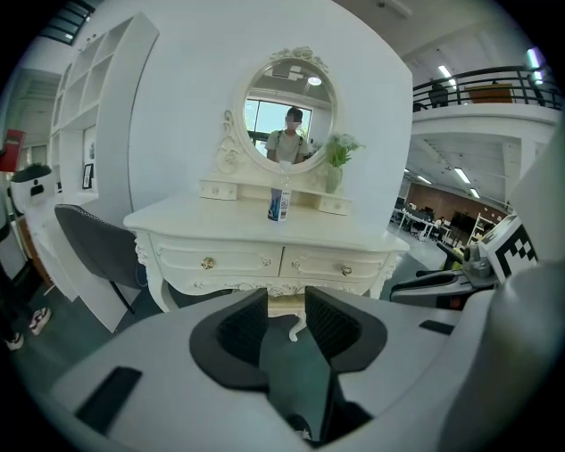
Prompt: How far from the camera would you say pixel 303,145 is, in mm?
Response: 613 mm

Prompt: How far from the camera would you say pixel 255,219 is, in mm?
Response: 402 mm

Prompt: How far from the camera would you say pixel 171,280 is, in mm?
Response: 346 mm

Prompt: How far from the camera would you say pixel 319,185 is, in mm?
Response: 660 mm

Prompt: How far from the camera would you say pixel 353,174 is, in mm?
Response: 694 mm

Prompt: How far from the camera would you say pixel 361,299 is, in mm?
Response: 81 mm

